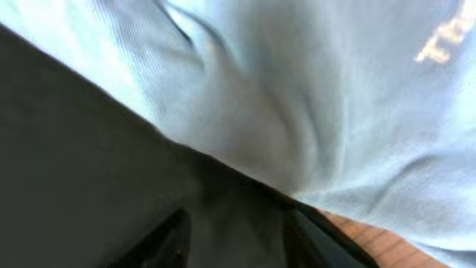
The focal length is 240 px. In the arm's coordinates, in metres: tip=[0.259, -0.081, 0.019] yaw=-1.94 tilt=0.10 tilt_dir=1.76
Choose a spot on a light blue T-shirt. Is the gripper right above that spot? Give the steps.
Light blue T-shirt: at (298, 88)
Spot straight below the gripper: (240, 182)
Error right in the image ≈ 0.019 m
Error up in the image ≈ 0.051 m
Image right, in the arm's axes = (cos(yaw), sin(yaw)) = (cos(-1.94), sin(-1.94)) = (-0.361, -0.933)
Image up, in the arm's axes = (-sin(yaw), cos(yaw)) = (0.933, -0.361)
Move = error right * image right + error up * image up = 0.019 * (-0.361, -0.933) + 0.051 * (0.933, -0.361) = (0.041, -0.036) m
Target = tip + move = (0.259, -0.081) + (0.041, -0.036) = (0.300, -0.117) m
Length of the move = sqrt(0.041^2 + (-0.036)^2) = 0.055 m
Lined up (within 0.02 m)? 0.055 >= 0.02, so no
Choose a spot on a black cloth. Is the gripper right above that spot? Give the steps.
Black cloth: at (74, 149)
Spot straight below the gripper: (240, 182)
Error right in the image ≈ -0.080 m
Error up in the image ≈ 0.014 m
Image right, in the arm's axes = (cos(yaw), sin(yaw)) = (cos(-1.94), sin(-1.94)) = (-0.361, -0.933)
Image up, in the arm's axes = (-sin(yaw), cos(yaw)) = (0.933, -0.361)
Move = error right * image right + error up * image up = -0.080 * (-0.361, -0.933) + 0.014 * (0.933, -0.361) = (0.042, 0.070) m
Target = tip + move = (0.259, -0.081) + (0.042, 0.070) = (0.301, -0.011) m
Length of the move = sqrt(0.042^2 + 0.070^2) = 0.082 m
Lined up (within 0.02 m)? 0.082 >= 0.02, so no
